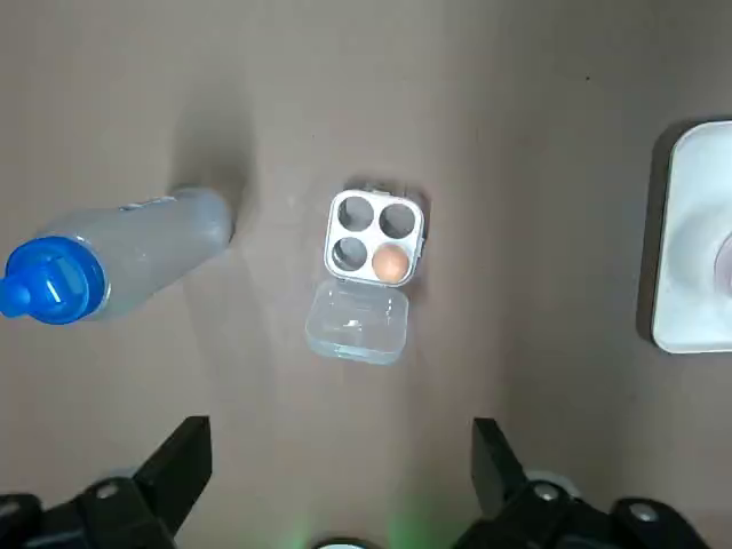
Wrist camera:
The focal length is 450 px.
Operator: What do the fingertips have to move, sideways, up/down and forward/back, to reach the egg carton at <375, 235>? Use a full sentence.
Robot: From the current fingertip position, the egg carton at <375, 235> is reached by moving 0.011 meters right, 0.058 meters up and 0.355 meters forward.
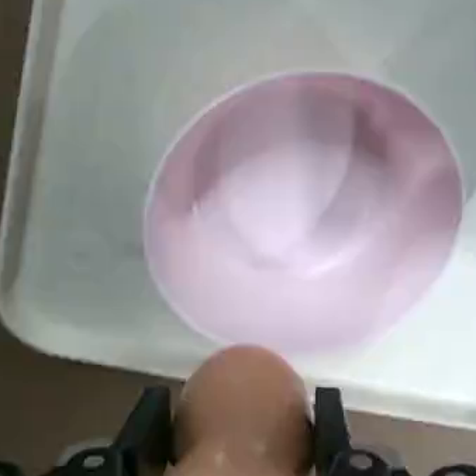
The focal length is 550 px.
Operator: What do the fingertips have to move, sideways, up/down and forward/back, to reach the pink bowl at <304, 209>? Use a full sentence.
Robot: From the current fingertip position, the pink bowl is reached by moving 0.021 meters right, 0.052 meters up and 0.095 meters forward.
